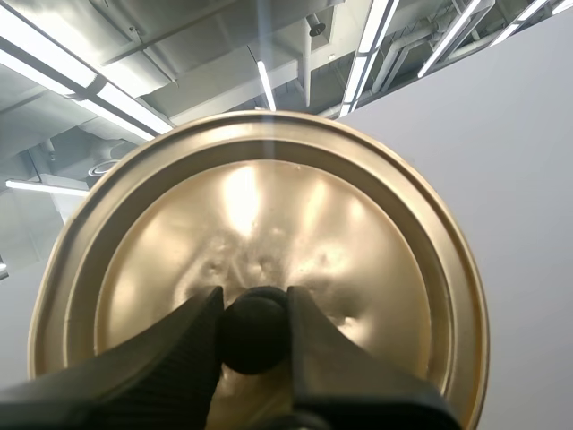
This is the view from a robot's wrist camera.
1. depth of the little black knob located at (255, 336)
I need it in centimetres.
11.7 centimetres
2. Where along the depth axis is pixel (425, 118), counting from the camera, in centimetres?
41.4 centimetres
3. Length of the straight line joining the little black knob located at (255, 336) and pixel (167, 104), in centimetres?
324.3 centimetres
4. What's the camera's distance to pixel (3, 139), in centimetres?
235.9 centimetres
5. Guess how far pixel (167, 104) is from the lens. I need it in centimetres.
301.1 centimetres
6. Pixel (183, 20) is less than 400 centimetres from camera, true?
yes
